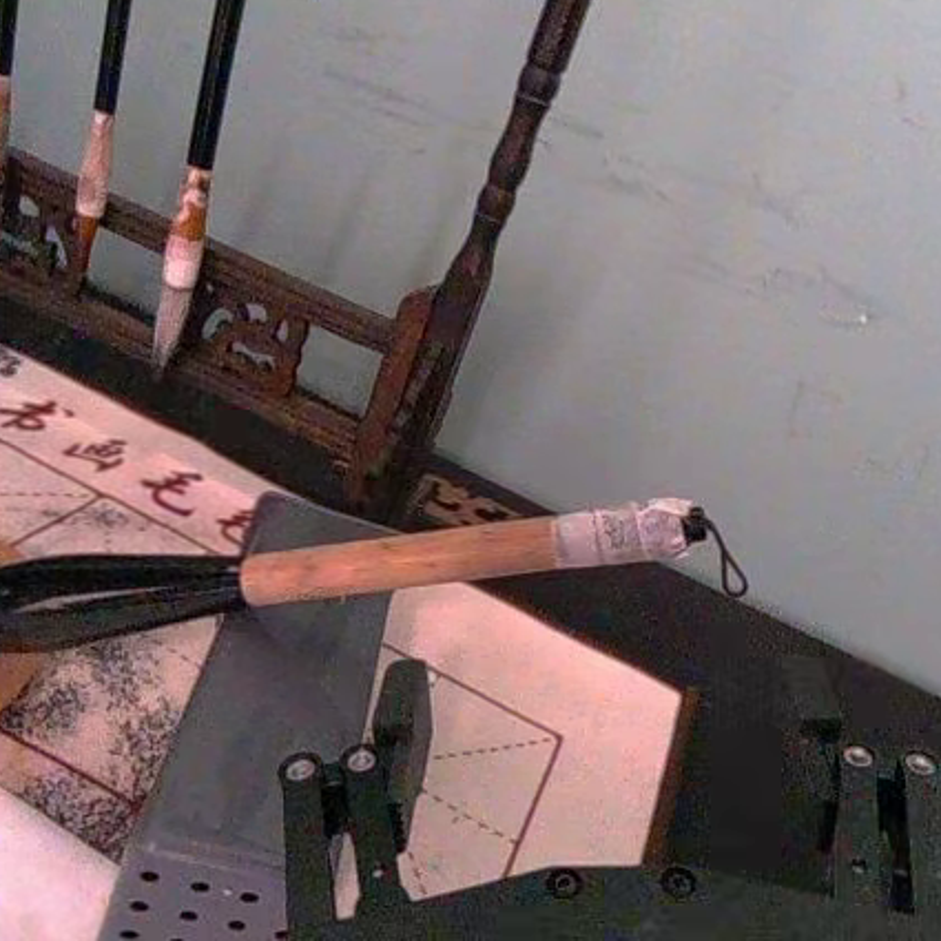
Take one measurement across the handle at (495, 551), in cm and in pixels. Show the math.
True span ≈ 11.1 cm
Edges: (242, 586), (683, 526)
Apparent span = √((683 - 242)² + (586 - 526)²) = 445 px
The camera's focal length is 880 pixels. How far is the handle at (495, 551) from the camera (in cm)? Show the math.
Distance = focal length · true span / apparent span = 880 · 11.1 / 445 = 22.0 cm
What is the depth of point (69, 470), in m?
0.348
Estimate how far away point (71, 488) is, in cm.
34.0
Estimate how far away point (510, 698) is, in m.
0.326
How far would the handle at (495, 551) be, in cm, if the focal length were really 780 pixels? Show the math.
Distance = focal length · true span / apparent span = 780 · 11.1 / 445 = 19.5 cm
